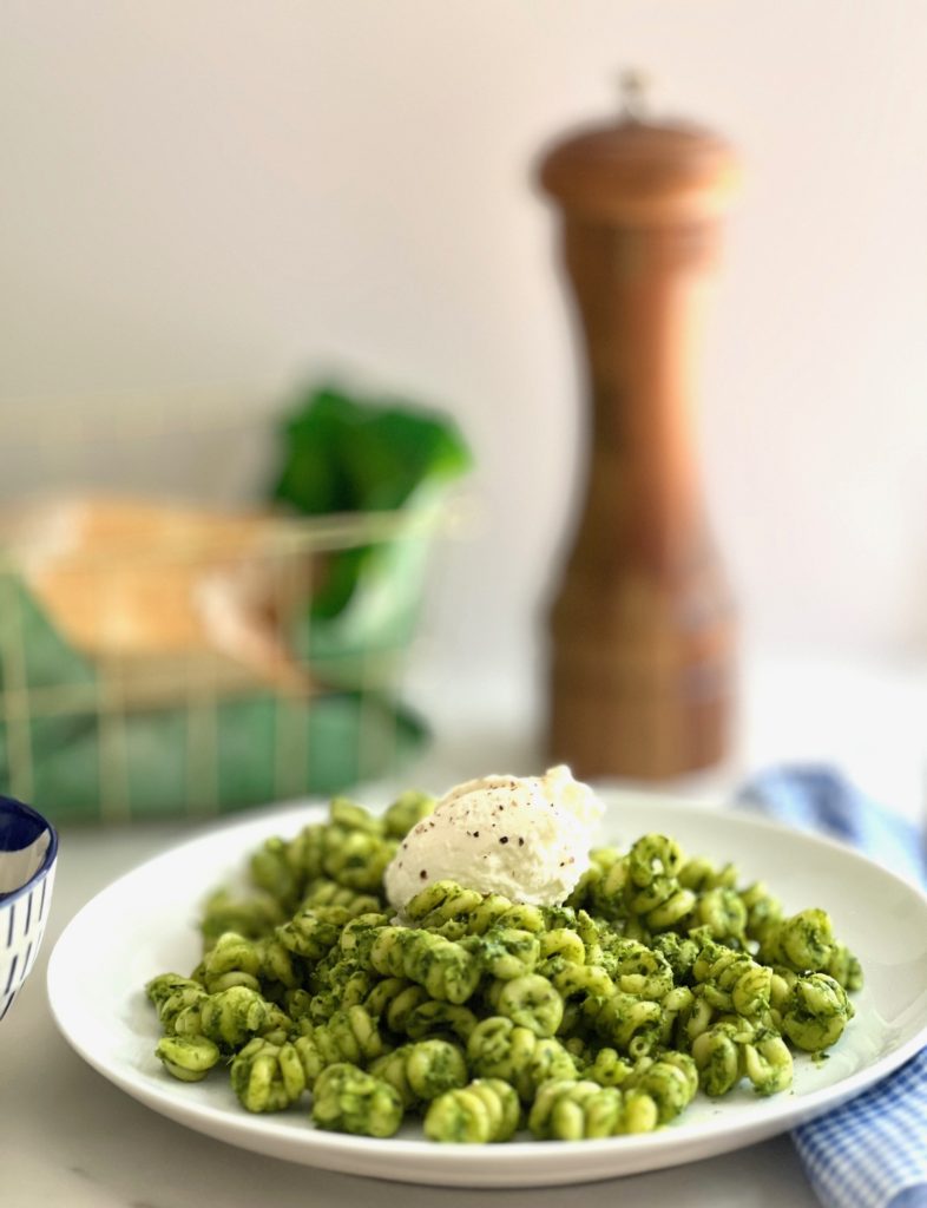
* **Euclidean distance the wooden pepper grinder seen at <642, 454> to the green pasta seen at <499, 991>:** 35.7 cm
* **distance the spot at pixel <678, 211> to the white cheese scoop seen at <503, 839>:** 31.3 cm
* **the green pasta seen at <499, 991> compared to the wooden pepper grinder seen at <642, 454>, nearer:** the green pasta
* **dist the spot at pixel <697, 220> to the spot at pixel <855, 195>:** 17.8 cm
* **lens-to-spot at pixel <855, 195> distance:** 111.5 cm
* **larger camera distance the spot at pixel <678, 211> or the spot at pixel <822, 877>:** the spot at pixel <678, 211>
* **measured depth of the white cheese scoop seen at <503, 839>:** 71.7 cm
